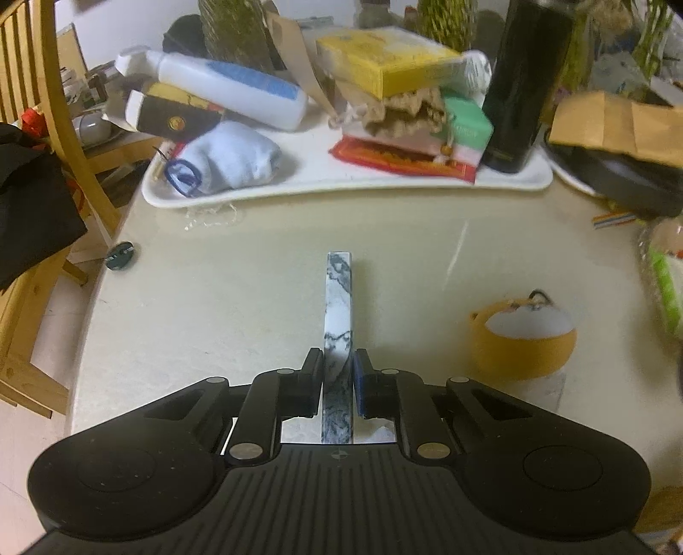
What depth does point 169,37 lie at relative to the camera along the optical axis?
42.0cm

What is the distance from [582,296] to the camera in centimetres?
21.2

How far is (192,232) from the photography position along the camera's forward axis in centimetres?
24.6

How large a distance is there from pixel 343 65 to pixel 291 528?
296 millimetres

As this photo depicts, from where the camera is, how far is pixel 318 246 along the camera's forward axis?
23.6 centimetres

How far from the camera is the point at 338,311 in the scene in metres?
0.172

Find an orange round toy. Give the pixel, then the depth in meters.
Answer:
(523, 342), 0.145 meters

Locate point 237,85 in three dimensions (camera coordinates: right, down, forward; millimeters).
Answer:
(-100, -198, 258)

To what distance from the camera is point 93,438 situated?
53 mm

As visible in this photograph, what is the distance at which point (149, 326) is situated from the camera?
0.653ft

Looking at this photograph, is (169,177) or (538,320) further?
(169,177)

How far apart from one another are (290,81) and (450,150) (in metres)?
0.188

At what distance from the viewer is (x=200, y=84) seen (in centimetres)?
25.1

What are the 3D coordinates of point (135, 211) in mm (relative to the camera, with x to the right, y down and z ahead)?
(-202, -73, 263)

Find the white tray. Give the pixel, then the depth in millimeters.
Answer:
(307, 167), 280 millimeters

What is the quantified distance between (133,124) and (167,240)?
6.04 inches

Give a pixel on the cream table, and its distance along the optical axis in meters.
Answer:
[214,299], 0.211 meters

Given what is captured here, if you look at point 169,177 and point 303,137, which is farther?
point 303,137

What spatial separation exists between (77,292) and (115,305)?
2.720 ft
